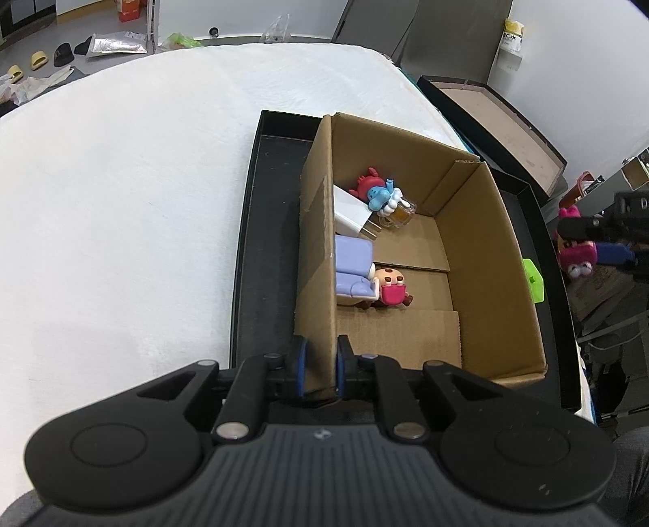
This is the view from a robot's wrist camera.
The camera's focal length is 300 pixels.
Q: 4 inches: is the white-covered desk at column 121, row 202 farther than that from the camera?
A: Yes.
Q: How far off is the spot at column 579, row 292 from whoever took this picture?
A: Around 22.1 inches.
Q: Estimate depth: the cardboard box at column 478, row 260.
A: Around 9.2 inches.
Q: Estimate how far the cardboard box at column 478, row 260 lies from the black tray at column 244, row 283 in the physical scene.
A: Around 7.7 inches.
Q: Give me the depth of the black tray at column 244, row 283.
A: Around 9.2 inches.
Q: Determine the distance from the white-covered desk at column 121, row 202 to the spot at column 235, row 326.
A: Around 6.4 inches.
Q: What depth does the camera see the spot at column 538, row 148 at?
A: Around 25.1 inches.
